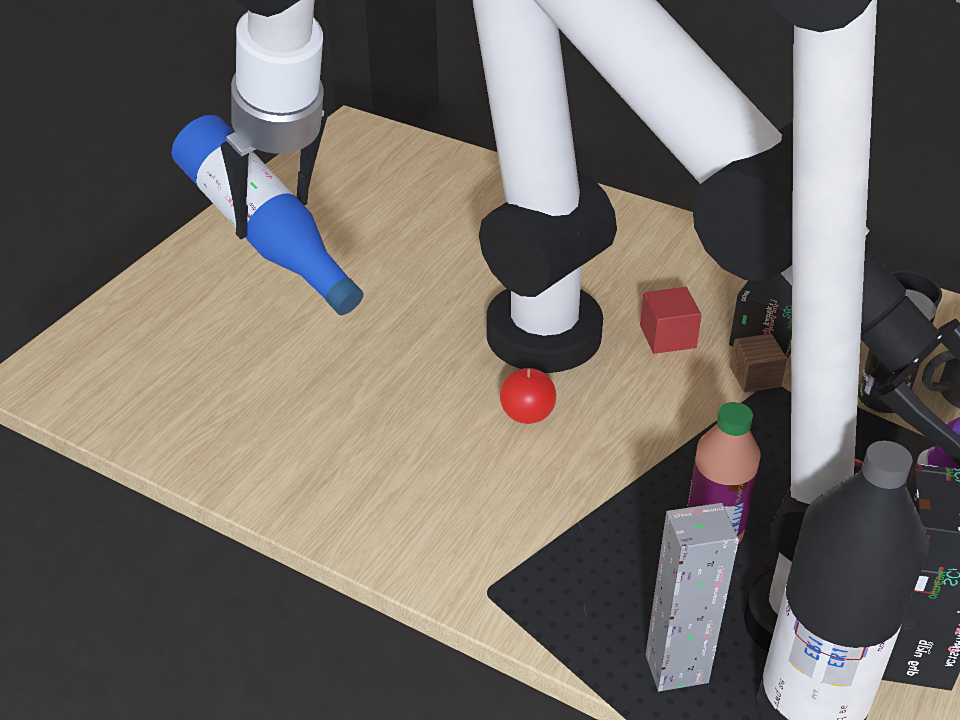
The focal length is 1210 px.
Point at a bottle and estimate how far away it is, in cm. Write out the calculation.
Pixel: (727, 465)
Opposite edges: (694, 464), (755, 476)
Size in the image = √((755 - 694)² + (476 - 464)²) = 62 px
True size ≈ 5.5 cm
Distance from the camera = focal length × true size / size in the image = 1210 × 5.5 / 62 = 107.3 cm
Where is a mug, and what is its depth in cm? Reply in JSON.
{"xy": [946, 379], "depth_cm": 130.8}
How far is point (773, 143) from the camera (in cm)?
101.8
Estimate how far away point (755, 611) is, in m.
1.063
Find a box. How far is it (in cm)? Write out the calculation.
Pixel: (690, 595)
Opposite edges: (655, 591), (725, 602)
Size in the image = √((725 - 655)² + (602 - 591)²) = 71 px
True size ≈ 5.7 cm
Distance from the camera = focal length × true size / size in the image = 1210 × 5.7 / 71 = 97.1 cm
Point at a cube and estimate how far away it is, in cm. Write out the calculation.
Pixel: (670, 320)
Opposite edges: (666, 289), (674, 350)
Size in the image = √((674 - 666)² + (350 - 289)²) = 62 px
True size ≈ 7.0 cm
Distance from the camera = focal length × true size / size in the image = 1210 × 7.0 / 62 = 136.6 cm
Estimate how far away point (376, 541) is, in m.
1.170
